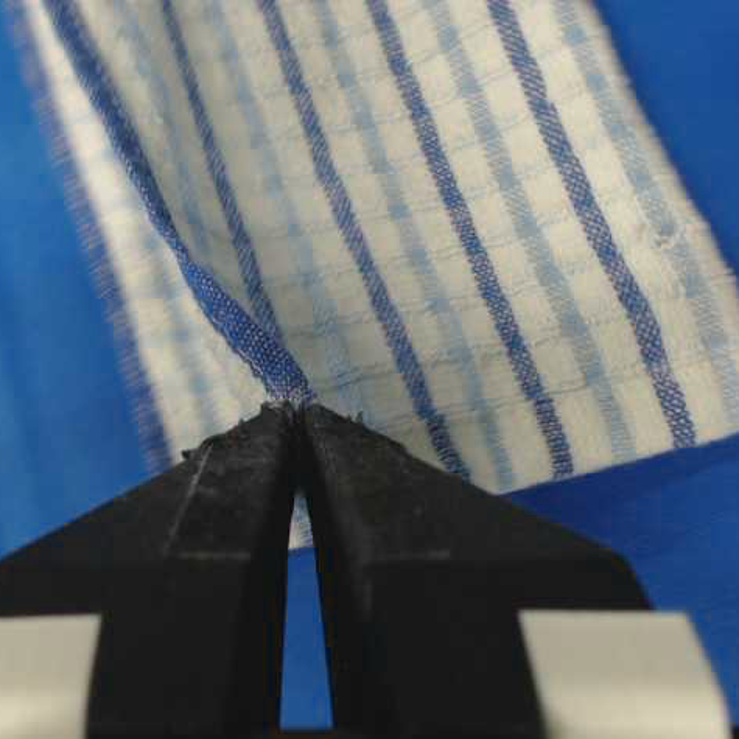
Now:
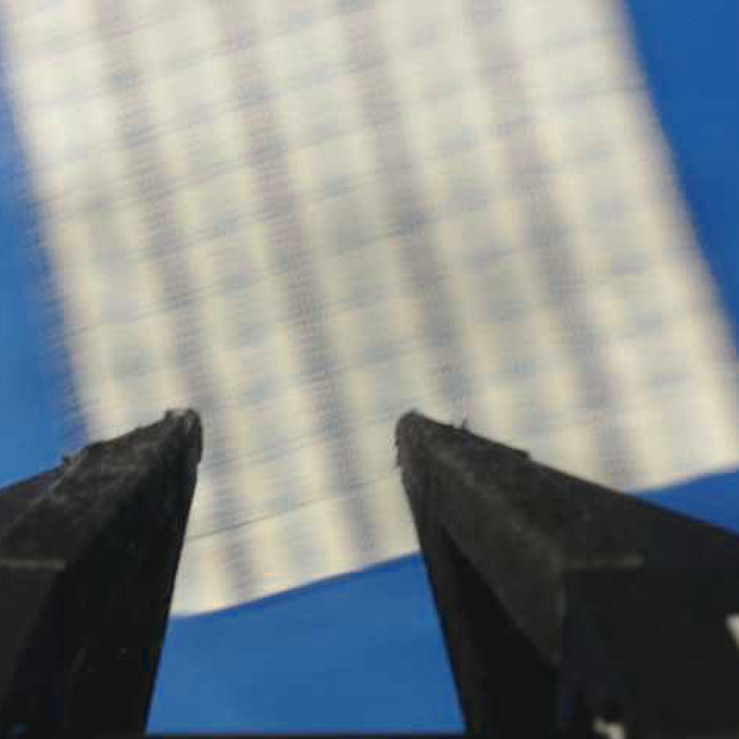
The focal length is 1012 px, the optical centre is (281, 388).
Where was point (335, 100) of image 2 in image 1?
[381, 101]
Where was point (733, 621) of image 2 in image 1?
on the gripper
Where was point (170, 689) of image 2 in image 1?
hidden
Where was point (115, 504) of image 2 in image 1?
on the gripper
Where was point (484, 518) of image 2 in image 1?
on the gripper
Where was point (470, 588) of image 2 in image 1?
on the gripper
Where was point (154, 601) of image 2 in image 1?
on the gripper
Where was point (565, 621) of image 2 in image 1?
on the gripper
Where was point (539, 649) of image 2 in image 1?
on the gripper
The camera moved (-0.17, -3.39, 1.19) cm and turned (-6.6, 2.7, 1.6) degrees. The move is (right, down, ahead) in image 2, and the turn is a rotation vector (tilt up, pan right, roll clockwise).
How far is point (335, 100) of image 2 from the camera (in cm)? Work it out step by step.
Match in image 1: (381, 101)
Lens distortion: small
With the camera's turn undone = (381, 101) rotated by (6.6, -2.7, -1.6) degrees = (326, -31)
Disparity in y = -31 - 100 = -131 px
Pixels from centre = -31 - 388 = -419 px
Depth = (focal length * move down - pixels from centre * move ahead) / disparity = (1012 * (-3.39) - (-419) * 1.19) / (-131) = (-3430.68 - (-498.61)) / (-131) = -2932.07 / (-131) = 22.4 cm
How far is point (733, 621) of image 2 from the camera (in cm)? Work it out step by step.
Match in image 1: it moves with the camera, so can't triangulate
Depth ≈ 7.8 cm
